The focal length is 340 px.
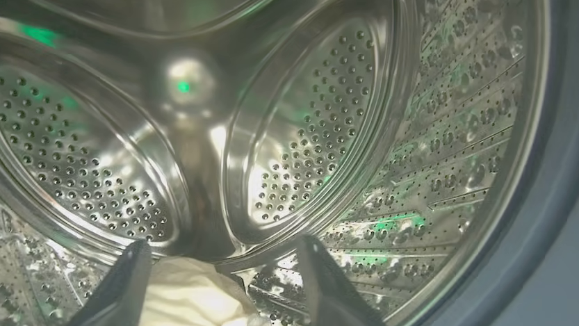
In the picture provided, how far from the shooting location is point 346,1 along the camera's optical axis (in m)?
0.392

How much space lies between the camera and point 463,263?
176mm

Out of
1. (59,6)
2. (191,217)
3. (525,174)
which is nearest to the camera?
(525,174)

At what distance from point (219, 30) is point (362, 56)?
0.159 meters

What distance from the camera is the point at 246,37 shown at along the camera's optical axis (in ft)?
1.260

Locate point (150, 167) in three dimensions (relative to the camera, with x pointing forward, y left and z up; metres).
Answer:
(0.395, 0.166, -0.004)

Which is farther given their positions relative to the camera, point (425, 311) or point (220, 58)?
point (220, 58)

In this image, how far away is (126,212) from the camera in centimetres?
40.3

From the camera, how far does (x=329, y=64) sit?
41.3 centimetres

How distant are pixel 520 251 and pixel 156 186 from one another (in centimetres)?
36.0

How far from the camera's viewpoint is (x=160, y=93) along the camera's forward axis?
0.376 meters

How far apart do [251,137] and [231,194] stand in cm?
7.6

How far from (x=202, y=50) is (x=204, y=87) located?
0.127 ft

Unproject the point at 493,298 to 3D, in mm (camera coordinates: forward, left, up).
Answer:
(154, -87, -59)

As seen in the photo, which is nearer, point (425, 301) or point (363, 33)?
point (425, 301)

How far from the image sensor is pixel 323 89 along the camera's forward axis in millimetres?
420

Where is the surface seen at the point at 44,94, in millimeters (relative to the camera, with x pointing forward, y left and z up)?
(347, 266, 77)

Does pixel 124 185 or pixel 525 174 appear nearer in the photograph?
pixel 525 174

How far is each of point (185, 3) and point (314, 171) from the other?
9.46 inches

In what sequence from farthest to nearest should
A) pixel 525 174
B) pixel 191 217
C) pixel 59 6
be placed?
pixel 191 217 → pixel 59 6 → pixel 525 174

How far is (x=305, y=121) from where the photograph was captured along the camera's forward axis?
0.426 m

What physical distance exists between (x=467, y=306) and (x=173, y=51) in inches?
13.70

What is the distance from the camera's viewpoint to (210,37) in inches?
14.89
